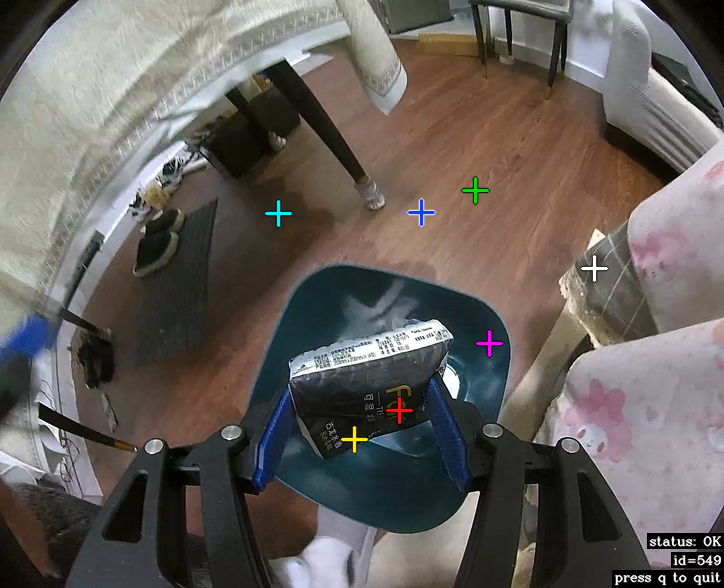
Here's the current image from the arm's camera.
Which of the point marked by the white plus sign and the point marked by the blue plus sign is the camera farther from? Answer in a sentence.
The more distant is the point marked by the blue plus sign.
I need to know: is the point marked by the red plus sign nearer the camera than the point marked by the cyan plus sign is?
yes
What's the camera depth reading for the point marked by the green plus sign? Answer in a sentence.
The point marked by the green plus sign sits about 603 mm away.
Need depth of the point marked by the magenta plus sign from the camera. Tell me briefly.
254 mm.
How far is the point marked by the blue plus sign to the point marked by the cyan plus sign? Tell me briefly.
Around 403 mm.
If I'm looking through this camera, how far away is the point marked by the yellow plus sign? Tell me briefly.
Close to 122 mm.
